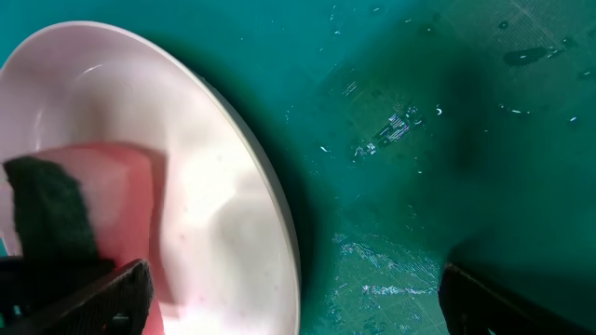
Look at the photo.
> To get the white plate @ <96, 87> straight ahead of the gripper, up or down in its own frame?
up
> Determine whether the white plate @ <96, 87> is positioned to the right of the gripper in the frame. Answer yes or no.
no
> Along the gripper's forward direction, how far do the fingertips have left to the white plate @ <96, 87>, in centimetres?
7.2
